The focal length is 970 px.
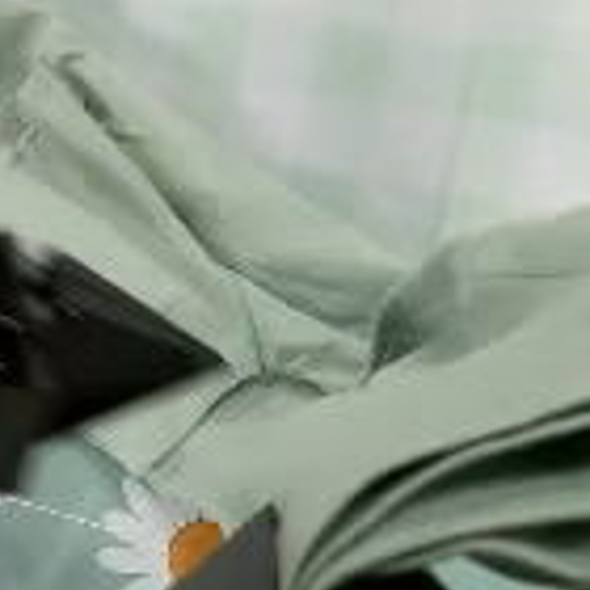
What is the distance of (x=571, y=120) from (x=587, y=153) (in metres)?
0.019

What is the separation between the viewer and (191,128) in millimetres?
536

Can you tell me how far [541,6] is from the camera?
0.493 m

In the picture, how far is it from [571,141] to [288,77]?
0.153 metres

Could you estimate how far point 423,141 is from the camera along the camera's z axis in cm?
50.0

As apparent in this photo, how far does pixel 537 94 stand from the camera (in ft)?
1.593

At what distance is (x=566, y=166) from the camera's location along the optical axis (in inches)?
18.80

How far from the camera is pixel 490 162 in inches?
19.23

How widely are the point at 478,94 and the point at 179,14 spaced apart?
177mm

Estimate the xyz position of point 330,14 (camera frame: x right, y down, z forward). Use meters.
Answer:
(0.019, -0.150, 0.525)

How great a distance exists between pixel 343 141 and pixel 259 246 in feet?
0.240

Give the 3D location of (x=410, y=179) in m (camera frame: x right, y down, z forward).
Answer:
(0.060, -0.059, 0.500)

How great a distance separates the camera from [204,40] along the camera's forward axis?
0.545m

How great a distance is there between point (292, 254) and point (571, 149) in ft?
0.481

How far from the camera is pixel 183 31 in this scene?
55.0 centimetres

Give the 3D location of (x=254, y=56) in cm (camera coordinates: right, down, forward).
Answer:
(-2.2, -13.0, 53.5)

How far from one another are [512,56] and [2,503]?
1.174 ft

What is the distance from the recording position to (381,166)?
505mm
